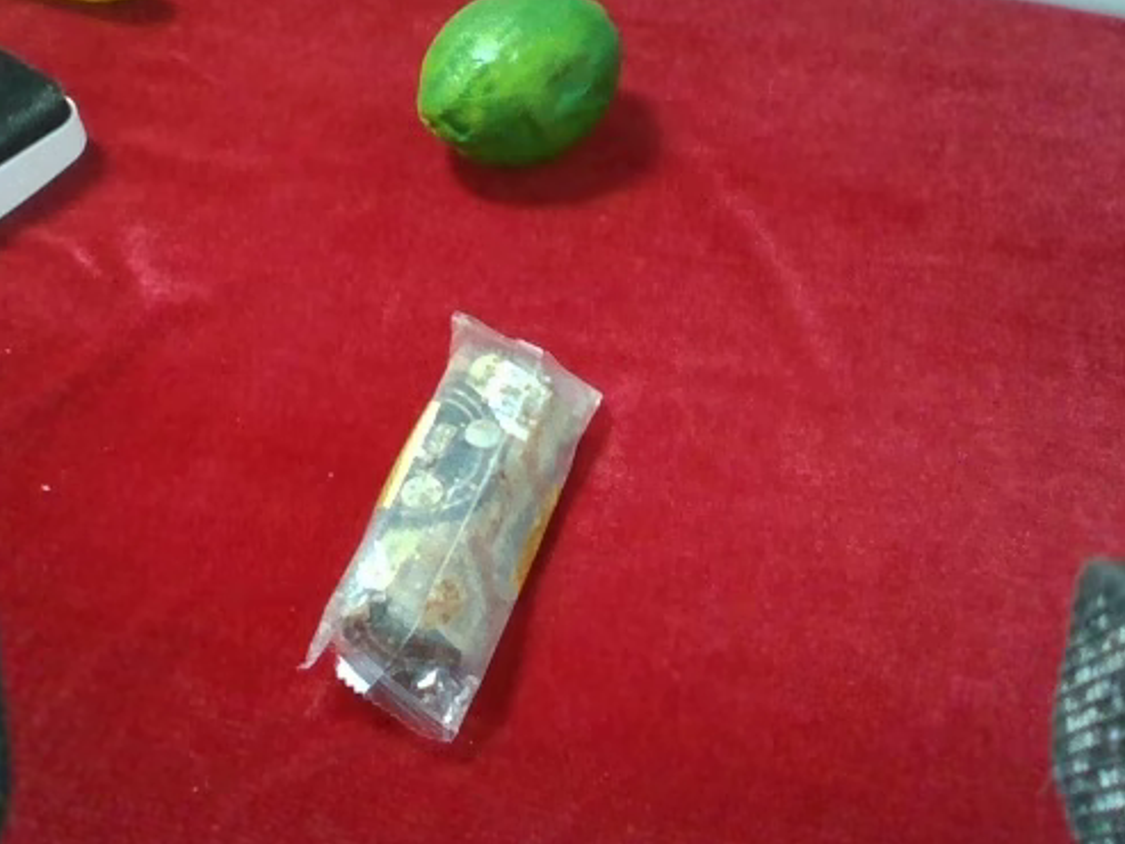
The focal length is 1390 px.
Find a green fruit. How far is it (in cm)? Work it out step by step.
Pixel: (519, 69)
Edge pixels: (421, 74), (619, 74)
Apparent size = 619 - 421 = 198 px
True size ≈ 7.6 cm
Distance = focal length × true size / apparent size = 1390 × 7.6 / 198 = 53.4 cm
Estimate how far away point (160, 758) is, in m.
0.39
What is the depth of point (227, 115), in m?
0.57
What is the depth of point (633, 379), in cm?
48.2
